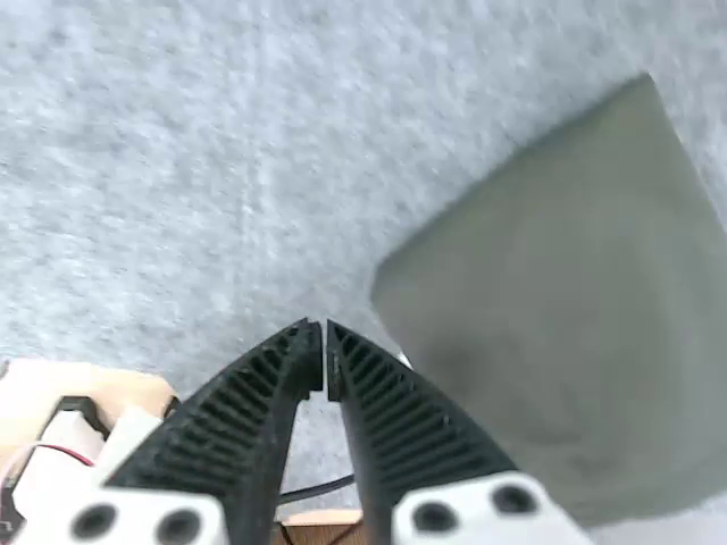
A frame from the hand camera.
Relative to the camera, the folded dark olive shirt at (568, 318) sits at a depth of 230 millimeters.
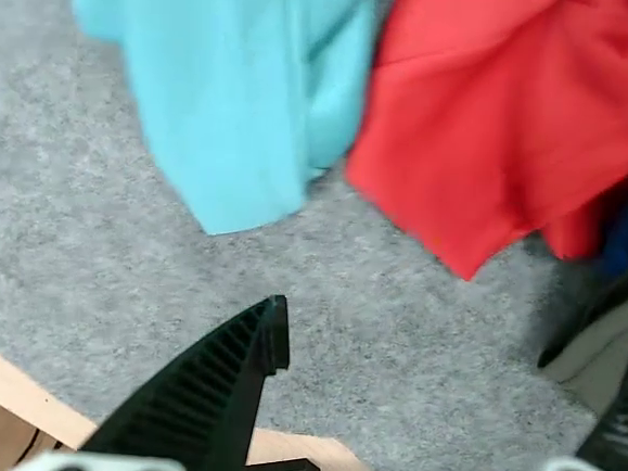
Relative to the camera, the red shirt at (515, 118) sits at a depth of 174 millimeters.
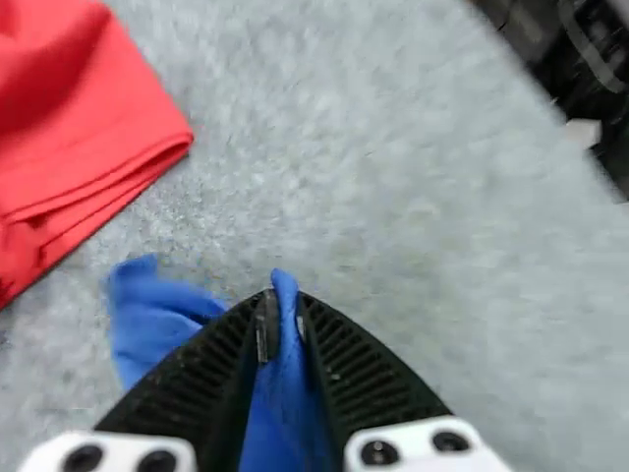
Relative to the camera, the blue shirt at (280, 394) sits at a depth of 122 millimeters.
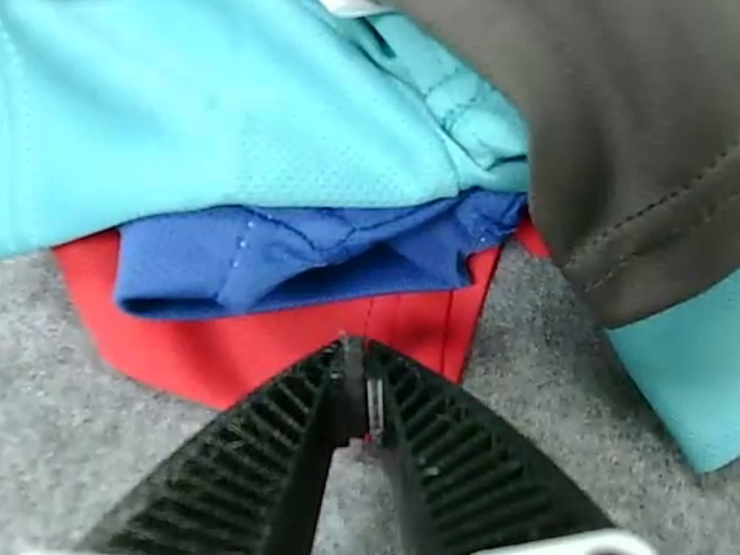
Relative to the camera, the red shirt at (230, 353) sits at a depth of 150 millimeters.
